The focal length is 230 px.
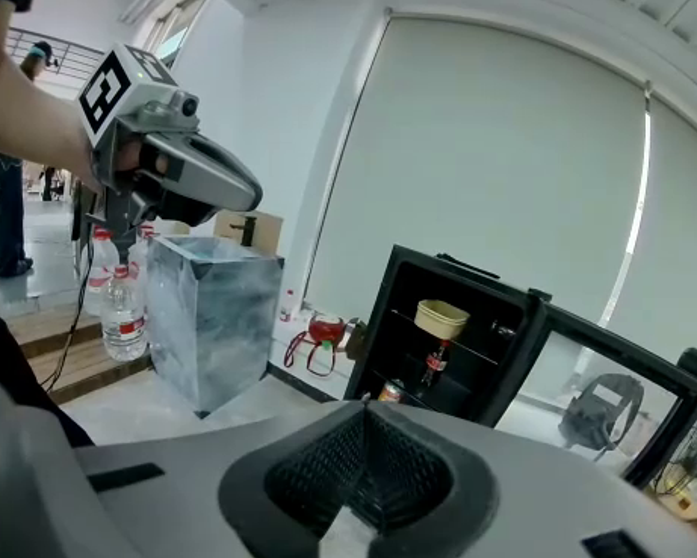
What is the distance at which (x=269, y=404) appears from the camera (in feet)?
3.996

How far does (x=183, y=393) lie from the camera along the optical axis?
1003 mm

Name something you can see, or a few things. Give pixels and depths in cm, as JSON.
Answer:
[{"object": "cola bottle", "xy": [436, 360], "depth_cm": 64.3}, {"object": "tan round container", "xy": [440, 318], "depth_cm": 51.5}, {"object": "can", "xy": [390, 393], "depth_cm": 65.5}]

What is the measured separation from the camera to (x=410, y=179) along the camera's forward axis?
1.213m

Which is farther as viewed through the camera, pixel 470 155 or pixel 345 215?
pixel 345 215

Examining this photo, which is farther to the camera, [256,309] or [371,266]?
[371,266]

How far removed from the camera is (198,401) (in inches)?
37.05

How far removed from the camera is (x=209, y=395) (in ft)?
3.272

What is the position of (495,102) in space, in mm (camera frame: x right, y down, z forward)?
(814, -1037, 986)

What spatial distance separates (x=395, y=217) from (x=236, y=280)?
0.893 metres

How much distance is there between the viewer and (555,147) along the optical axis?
0.887m

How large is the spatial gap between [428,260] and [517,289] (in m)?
0.217

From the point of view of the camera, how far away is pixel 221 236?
4.541 ft

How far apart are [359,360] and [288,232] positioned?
2.825ft

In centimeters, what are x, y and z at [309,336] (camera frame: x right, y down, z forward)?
(-23.5, 33.7, 131.8)

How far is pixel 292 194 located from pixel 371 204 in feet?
1.482

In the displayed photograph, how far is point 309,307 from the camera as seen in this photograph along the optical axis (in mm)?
1548
